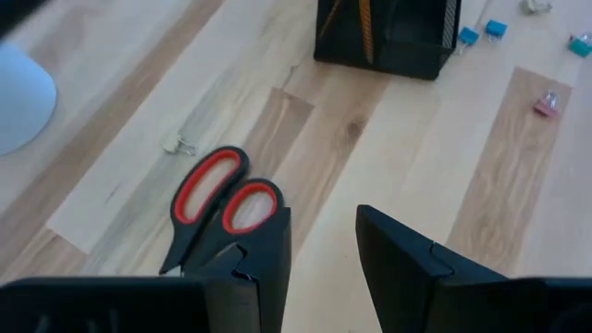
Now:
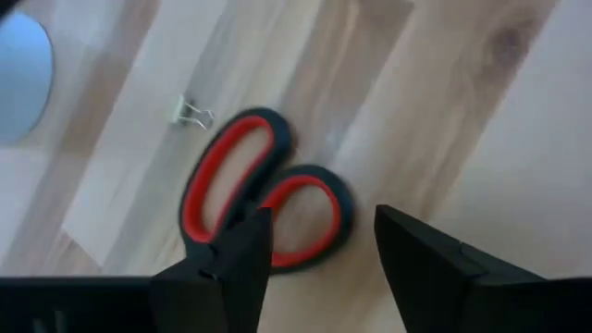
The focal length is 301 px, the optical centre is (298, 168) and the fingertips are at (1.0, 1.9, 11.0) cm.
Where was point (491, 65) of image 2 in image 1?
[348, 137]
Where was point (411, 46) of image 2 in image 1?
[313, 124]
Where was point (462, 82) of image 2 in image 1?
[336, 144]
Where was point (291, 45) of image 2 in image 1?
[251, 115]
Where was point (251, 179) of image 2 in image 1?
[225, 185]
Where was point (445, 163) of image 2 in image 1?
[327, 183]
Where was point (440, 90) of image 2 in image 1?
[326, 146]
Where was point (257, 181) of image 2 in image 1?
[229, 186]
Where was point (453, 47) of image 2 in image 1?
[332, 127]
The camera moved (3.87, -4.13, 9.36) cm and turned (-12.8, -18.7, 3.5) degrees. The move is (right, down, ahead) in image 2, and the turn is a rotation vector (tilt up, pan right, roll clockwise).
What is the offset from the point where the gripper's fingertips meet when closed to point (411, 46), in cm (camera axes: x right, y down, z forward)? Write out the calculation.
Match in image 1: (313, 124)
Lens distortion: small
With the camera's turn undone = (313, 124) rotated by (12.8, 18.7, -3.5) degrees = (416, 41)
Disparity in x = 416 − 411 = 5 px, too small to triangulate
Estimated depth ≈ 11.6 cm
Right of the camera = (x − centre x) × depth ÷ focal length = (411 − 298) × 11.6 ÷ 301 = 4.4 cm
Down from the camera = (y − centre y) × depth ÷ focal length = (46 − 168) × 11.6 ÷ 301 = -4.7 cm
From the fingertips = (right, down, depth) − fingertips = (4.4, -4.7, 11.6) − (1.0, 1.9, 11.0) = (3.4, -6.6, 0.6) cm
Between the fingers? no
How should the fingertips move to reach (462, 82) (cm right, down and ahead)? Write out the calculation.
Match in image 1: (336, 144)
Lens distortion: small
With the camera's turn undone = (336, 144) rotated by (12.8, 18.7, -3.5) degrees = (445, 61)
Disparity in y = 61 − 82 = -21 px
Pixels from centre = 61 − 168 = -107 px
Depth = (focal length × move down − pixels from centre × move ahead) ÷ disparity = (301 × (-4.13) − (-107) × 9.36) ÷ (-21) = (-1243.13 − (-1001.52)) ÷ (-21) = -241.61 ÷ (-21) = 11.5 cm
Right of the camera = (x − centre x) × depth ÷ focal length = (462 − 298) × 11.5 ÷ 301 = 6.3 cm
Down from the camera = (y − centre y) × depth ÷ focal length = (82 − 168) × 11.5 ÷ 301 = -3.3 cm
From the fingertips = (right, down, depth) − fingertips = (6.3, -3.3, 11.5) − (1.0, 1.9, 11.0) = (5.3, -5.2, 0.5) cm
Between the fingers? no
